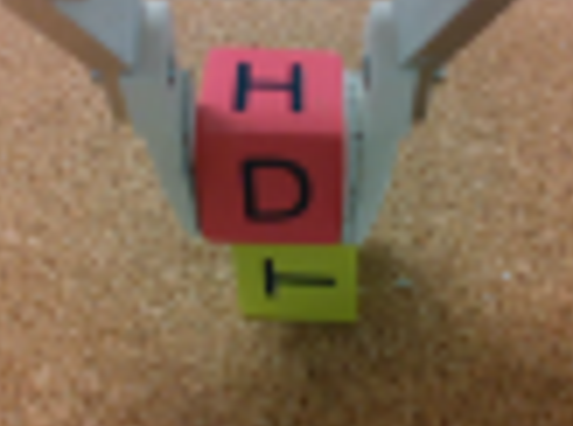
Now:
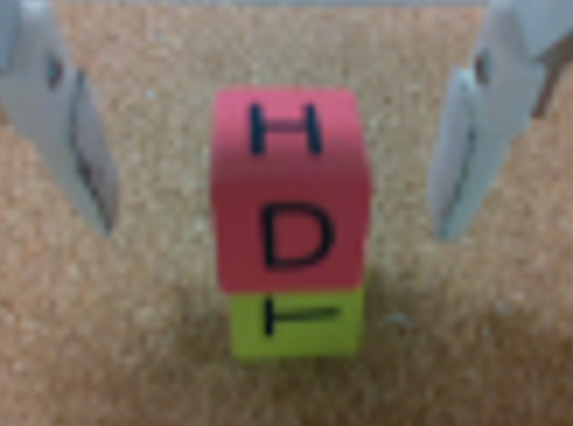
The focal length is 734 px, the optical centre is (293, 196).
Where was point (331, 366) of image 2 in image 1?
[338, 323]
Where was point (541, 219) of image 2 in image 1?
[554, 197]
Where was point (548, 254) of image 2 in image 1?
[557, 229]
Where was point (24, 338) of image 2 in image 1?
[64, 291]
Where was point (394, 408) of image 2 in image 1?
[394, 361]
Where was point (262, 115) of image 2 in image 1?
moved
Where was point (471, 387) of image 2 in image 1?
[469, 345]
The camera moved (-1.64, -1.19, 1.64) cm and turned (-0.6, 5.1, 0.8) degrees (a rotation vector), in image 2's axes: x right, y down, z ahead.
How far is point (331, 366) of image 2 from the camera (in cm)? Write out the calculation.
Same point in image 1: (338, 323)
Lens distortion: small
Without the rotation = (338, 323) rotated by (0.6, -5.1, -0.8) degrees = (274, 315)
Disparity in x = 274 − 331 = -57 px
Pixels from centre = 274 − 293 = -19 px
Depth = (focal length × move right − pixels from centre × move ahead) ÷ disparity = (734 × (-1.64) − (-19) × 1.64) ÷ (-57) = (-1203.76 − (-31.16)) ÷ (-57) = -1172.6 ÷ (-57) = 20.6 cm
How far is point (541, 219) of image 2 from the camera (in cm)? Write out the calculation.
Same point in image 1: (554, 197)
Lens distortion: small
Without the rotation = (554, 197) rotated by (0.6, -5.1, -0.8) degrees = (482, 186)
Disparity in x = 482 − 541 = -59 px
Pixels from centre = 482 − 293 = 189 px
Depth = (focal length × move right − pixels from centre × move ahead) ÷ disparity = (734 × (-1.64) − 189 × 1.64) ÷ (-59) = (-1203.76 − 309.96) ÷ (-59) = -1513.72 ÷ (-59) = 25.7 cm
